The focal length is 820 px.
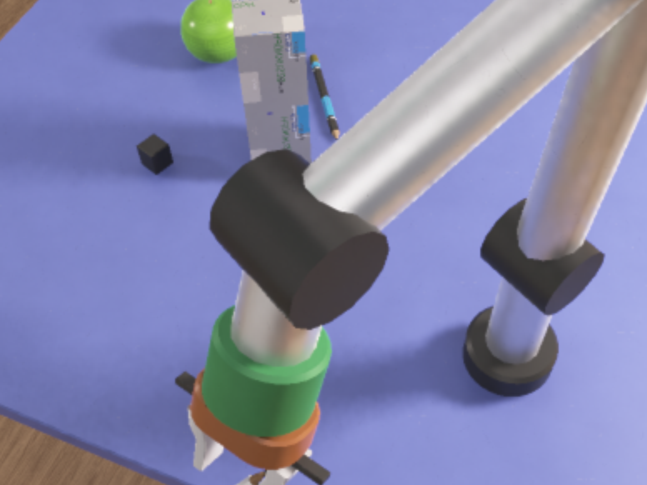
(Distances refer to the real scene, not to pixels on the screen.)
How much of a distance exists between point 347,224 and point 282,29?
16.39 inches

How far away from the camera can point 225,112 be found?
1.00 metres

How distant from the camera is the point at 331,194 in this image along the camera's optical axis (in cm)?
40.8

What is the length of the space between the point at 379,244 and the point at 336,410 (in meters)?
0.38

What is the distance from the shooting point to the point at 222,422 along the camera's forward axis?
47.3cm

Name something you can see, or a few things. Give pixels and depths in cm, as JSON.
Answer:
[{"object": "pencil", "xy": [324, 95], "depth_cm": 99.5}, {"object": "block", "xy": [155, 154], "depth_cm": 91.6}, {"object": "box", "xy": [272, 67], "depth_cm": 79.9}]

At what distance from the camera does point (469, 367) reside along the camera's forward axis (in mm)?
769

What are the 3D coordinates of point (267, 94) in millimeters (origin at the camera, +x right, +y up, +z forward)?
(-55, 147, 825)

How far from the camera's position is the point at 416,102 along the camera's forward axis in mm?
408

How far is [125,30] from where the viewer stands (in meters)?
1.09

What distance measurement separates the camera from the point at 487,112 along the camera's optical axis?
41.0 cm

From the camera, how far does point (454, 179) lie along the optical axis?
3.036 ft

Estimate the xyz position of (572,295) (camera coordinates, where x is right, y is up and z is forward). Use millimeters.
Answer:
(199, -43, 654)
